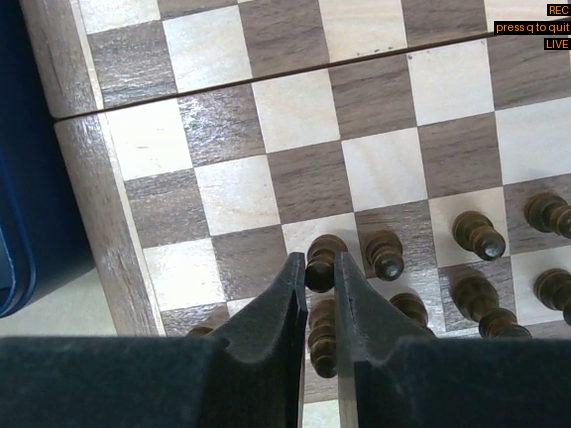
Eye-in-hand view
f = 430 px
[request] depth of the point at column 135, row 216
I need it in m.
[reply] 0.19 m
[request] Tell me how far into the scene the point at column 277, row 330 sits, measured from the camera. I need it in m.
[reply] 0.08 m
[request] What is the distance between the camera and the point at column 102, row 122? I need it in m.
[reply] 0.18 m
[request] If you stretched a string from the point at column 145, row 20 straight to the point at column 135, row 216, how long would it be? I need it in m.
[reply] 0.08 m
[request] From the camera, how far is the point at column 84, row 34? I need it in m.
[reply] 0.18 m
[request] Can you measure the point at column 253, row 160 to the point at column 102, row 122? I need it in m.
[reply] 0.06 m
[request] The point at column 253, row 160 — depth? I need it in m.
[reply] 0.18 m
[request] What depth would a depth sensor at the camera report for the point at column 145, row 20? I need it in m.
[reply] 0.17 m
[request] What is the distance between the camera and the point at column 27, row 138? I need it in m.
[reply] 0.17 m
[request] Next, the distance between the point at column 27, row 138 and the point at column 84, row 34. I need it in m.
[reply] 0.05 m
